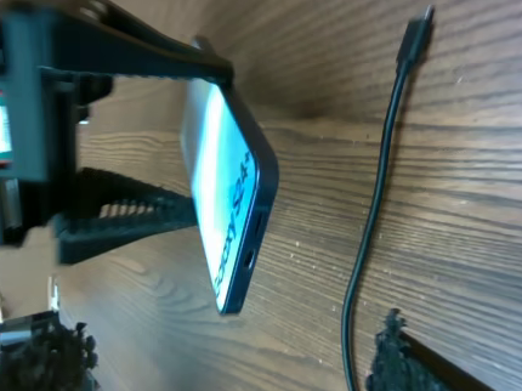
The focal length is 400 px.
Prompt: In the photo, does the connector at pixel (420, 26) sit to the right or to the left of the fingertips?
A) left B) right
Response: B

Prompt: left or right: which way does the connector at pixel (420, 26) go to reach the phone at pixel (231, 162)?
A) left B) right
Response: A

Prompt: Up or down in the image: which way must the phone at pixel (231, 162) move to reach the connector at pixel (420, 26)?
A) up B) down
Response: A

